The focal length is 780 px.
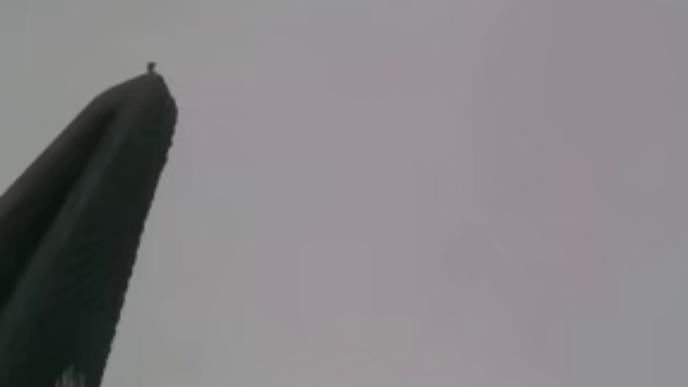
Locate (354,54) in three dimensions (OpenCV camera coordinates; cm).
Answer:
(0.6, -6.9, 38.2)

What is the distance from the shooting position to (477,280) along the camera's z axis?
0.925 ft

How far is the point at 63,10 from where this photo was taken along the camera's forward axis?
16.22 inches

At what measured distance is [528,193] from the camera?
313mm

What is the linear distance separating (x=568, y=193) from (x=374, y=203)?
7.9 centimetres

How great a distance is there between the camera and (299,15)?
407 millimetres

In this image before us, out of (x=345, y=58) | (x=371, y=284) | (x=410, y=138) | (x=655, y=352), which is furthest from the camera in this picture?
(x=345, y=58)

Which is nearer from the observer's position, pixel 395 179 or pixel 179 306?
pixel 179 306

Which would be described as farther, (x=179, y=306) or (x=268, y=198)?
(x=268, y=198)

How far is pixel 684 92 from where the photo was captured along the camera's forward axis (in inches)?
14.18

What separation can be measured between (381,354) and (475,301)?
1.56 inches

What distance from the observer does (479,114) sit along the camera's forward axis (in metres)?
0.350

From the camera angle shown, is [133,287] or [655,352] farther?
[133,287]

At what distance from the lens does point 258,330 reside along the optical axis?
0.884ft

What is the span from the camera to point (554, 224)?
300 millimetres

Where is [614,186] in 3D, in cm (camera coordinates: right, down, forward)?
(11.2, -0.3, 31.5)

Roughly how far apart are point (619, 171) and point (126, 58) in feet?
0.773

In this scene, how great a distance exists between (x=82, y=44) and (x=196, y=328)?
186 millimetres

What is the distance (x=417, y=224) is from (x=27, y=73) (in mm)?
203

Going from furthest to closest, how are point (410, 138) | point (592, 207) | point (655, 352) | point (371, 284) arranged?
1. point (410, 138)
2. point (592, 207)
3. point (371, 284)
4. point (655, 352)

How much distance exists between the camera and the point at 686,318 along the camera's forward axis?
268 mm

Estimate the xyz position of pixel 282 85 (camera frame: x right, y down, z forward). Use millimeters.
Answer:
(-28, -51, 365)

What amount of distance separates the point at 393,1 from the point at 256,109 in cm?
11.3
